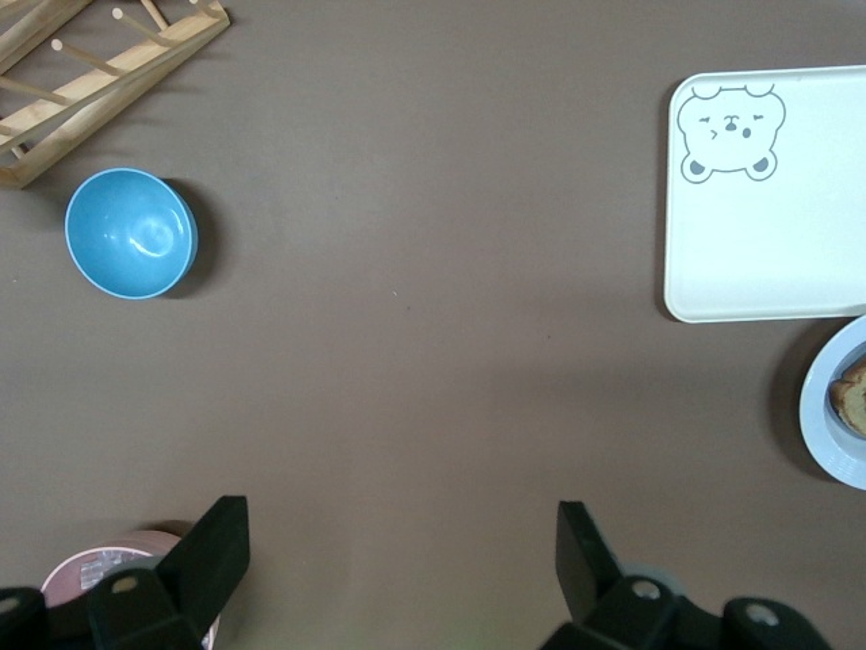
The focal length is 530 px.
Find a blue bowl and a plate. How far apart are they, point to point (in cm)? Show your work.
Blue bowl: at (130, 226), depth: about 58.0 cm
Plate: at (765, 237), depth: about 58.4 cm
Difference in the image plane: about 71.0 cm
Depth difference = 58.4 - 58.0 = 0.4 cm
Straight-line distance = sqrt(difference in the image plane^2 + depth difference^2) = sqrt(71.0^2 + 0.4^2) = 71.0 cm
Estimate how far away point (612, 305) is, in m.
0.60
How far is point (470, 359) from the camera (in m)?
0.61
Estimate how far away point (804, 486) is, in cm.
63.4
